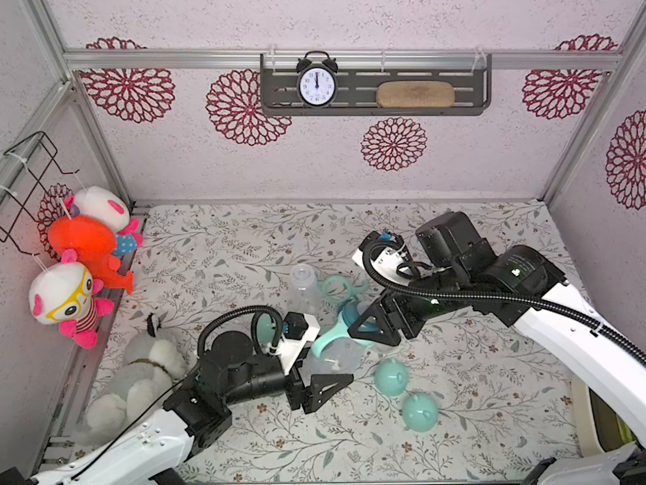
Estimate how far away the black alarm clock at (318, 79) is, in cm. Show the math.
Edges: (318, 49), (318, 109)
Physical size ≈ 12.6 cm
Apparent size = 109 - 49 = 60 px
Focal length ≈ 440 px
Distance = focal length * physical size / apparent size = 440 * 12.6 / 60 = 92.4 cm
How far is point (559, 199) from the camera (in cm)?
124.5
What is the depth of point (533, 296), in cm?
46.7
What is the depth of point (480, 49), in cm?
93.6
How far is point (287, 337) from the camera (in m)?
0.640
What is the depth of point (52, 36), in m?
0.889
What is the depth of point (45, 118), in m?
0.877
